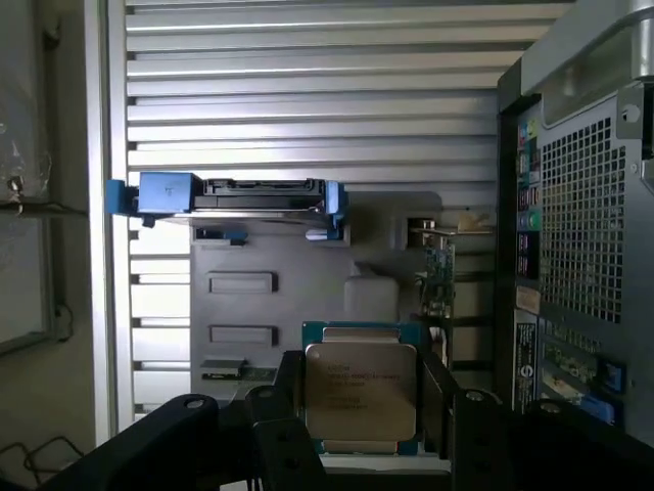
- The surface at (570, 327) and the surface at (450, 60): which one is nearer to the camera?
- the surface at (570, 327)
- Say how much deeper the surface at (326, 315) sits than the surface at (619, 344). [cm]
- Depth difference is 13.8 centimetres.
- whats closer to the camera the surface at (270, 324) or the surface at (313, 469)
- That's the surface at (313, 469).
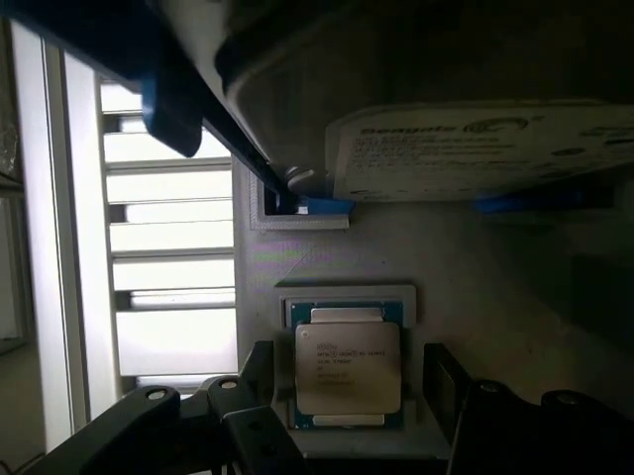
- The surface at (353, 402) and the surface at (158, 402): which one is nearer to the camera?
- the surface at (158, 402)
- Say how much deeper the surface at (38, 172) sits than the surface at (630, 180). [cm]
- Depth difference is 5.0 centimetres.
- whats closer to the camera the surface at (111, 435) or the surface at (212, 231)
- That's the surface at (111, 435).
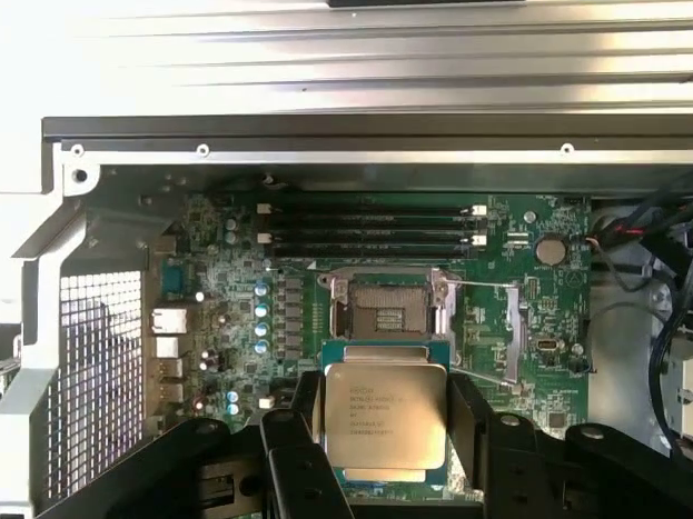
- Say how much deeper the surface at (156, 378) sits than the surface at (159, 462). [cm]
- Depth difference is 21.8 centimetres.
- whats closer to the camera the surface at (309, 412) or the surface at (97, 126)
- That's the surface at (309, 412).
